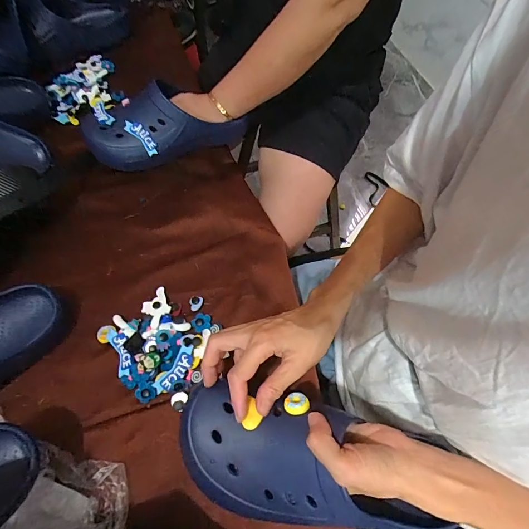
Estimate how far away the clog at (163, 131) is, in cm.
55.0
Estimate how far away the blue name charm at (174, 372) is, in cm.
39.6
